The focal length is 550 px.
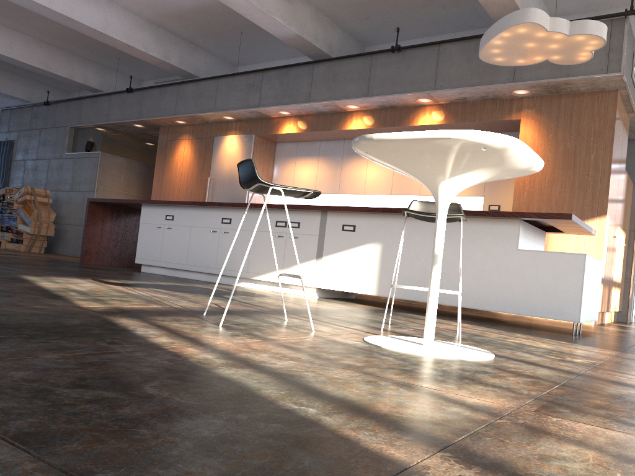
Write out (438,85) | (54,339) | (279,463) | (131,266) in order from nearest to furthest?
(279,463)
(54,339)
(438,85)
(131,266)

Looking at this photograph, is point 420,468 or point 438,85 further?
point 438,85

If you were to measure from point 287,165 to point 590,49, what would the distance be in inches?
217

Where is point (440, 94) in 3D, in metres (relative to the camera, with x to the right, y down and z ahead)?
(1.29, -2.01, 7.10)

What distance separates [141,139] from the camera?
1193cm

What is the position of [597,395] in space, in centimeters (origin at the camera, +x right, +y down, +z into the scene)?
(87, 49, 185)

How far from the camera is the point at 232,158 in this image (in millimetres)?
9499

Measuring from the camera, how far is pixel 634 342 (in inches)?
172

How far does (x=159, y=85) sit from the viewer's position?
9.94 m

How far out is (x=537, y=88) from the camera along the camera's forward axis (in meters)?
6.52

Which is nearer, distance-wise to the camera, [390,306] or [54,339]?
[54,339]

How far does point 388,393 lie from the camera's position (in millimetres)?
1528

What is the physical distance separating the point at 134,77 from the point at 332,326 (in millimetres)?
10638

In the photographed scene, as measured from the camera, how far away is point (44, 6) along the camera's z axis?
752cm

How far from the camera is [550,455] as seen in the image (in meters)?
1.11

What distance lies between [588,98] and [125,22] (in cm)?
681

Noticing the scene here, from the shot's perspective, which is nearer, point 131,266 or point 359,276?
point 359,276

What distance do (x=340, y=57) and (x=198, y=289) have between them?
170 inches

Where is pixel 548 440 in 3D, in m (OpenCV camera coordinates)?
(0.46, 0.42, 1.22)

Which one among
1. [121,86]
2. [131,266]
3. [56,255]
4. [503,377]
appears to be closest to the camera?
[503,377]

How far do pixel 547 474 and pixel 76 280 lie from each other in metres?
4.37

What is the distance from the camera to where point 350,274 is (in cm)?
555

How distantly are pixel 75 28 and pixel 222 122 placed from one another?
2.66 meters
